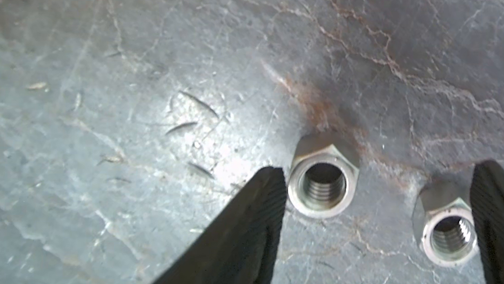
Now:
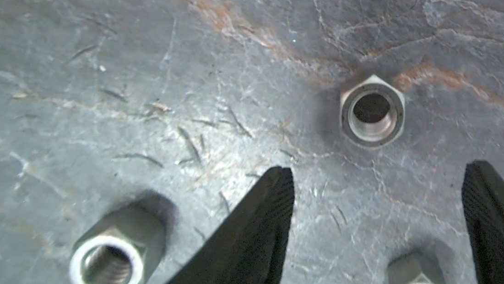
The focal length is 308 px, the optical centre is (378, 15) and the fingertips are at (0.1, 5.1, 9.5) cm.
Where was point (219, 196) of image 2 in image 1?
[287, 277]
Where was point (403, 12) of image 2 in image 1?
[489, 132]
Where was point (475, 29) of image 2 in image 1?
out of view
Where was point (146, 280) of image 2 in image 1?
out of view
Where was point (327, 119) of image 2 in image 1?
[400, 221]
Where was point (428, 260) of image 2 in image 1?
out of view
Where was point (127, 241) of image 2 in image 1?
out of view
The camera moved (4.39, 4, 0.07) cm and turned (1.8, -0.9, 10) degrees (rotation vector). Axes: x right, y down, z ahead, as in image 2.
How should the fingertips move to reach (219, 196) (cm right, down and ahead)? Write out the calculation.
Same point in image 1: (287, 277)
Lens distortion: small
With the camera's turn undone = (287, 277) rotated by (-1.8, 0.9, -10) degrees = (339, 305)
Parallax in x = 339 - 219 = 120 px
Pixels from centre = 339 - 378 = -39 px
Depth = (focal length · move right - pixels from centre · move ahead) / parallax = (308 · 4.39 - (-39) · 0.07) / 120 = (1352.12 - (-2.73)) / 120 = 1354.85 / 120 = 11.3 cm
Right of the camera ≈ -5.9 cm
Down from the camera ≈ 6.2 cm
Offset = (right, down, depth) - fingertips = (-5.9, 6.2, 11.3) - (0.1, 5.1, 9.5) = (-6.0, 1.1, 1.8) cm
Would closing now pinch that exact spot? no
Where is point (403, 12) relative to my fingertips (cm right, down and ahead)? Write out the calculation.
Same point in image 1: (489, 132)
Lens distortion: small
With the camera's turn undone = (489, 132) rotated by (-1.8, 0.9, -10) degrees = (516, 122)
Parallax in x = 516 - 403 = 113 px
Pixels from centre = 516 - 378 = 138 px
Depth = (focal length · move right - pixels from centre · move ahead) / parallax = (308 · 4.39 - 138 · 0.07) / 113 = (1352.12 - 9.66) / 113 = 1342.46 / 113 = 11.9 cm
Right of the camera = (x - centre x) · depth / focal length = (403 - 378) · 11.9 / 308 = 1.0 cm
Down from the camera = (y - centre y) · depth / focal length = (12 - 15) · 11.9 / 308 = -0.1 cm
Offset = (right, down, depth) - fingertips = (1.0, -0.1, 11.9) - (0.1, 5.1, 9.5) = (0.9, -5.2, 2.4) cm
Would closing now pinch that exact spot? no
